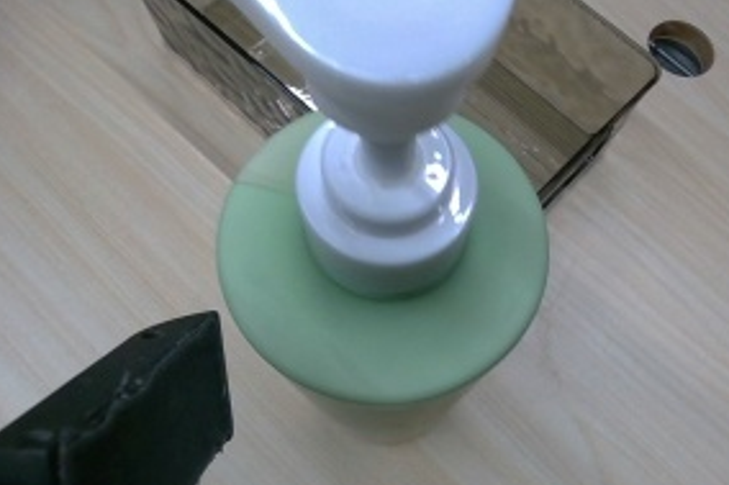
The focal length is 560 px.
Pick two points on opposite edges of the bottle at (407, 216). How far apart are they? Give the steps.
Physical span ≈ 7.6 cm
Endpoints: (222, 216), (542, 216)
Span in pixels = 542 - 222 = 320 px
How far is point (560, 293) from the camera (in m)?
0.328
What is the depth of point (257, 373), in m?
0.296
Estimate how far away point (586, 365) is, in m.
0.316
